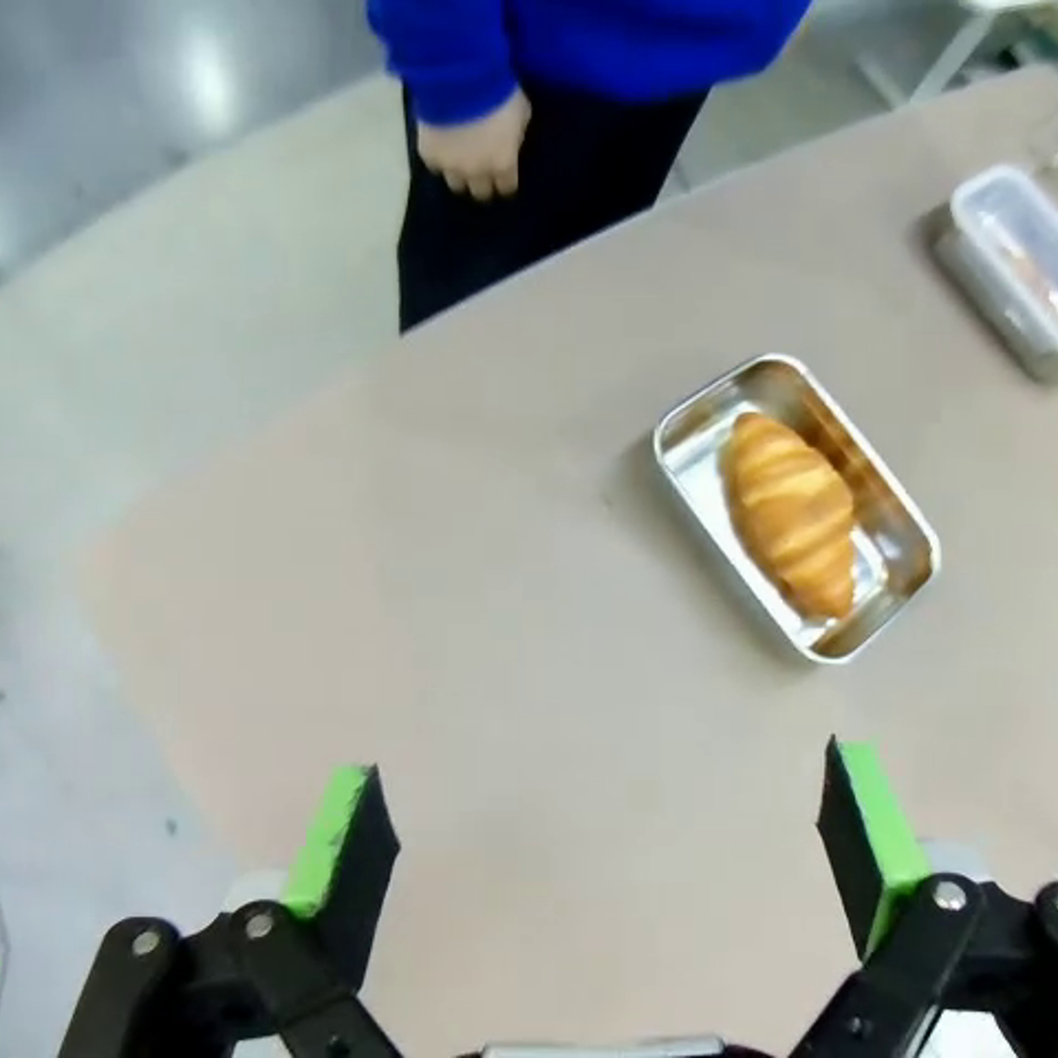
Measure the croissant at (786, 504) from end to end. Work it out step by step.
Actual span ~ 12.8 cm
Opposite edges: (732, 436), (853, 588)
Span in pixels = sqrt((853 - 732)**2 + (588 - 436)**2) = 194 px
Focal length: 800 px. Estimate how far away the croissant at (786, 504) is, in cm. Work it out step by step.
Depth = focal length * actual span / span in pixels = 800 * 12.8 / 194 = 52.8 cm
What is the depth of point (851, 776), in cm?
12.3
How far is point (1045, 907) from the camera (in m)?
0.087
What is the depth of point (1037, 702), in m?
0.538
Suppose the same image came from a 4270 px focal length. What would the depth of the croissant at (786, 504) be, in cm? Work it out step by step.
Depth = focal length * actual span / span in pixels = 4270 * 12.8 / 194 = 281.7 cm
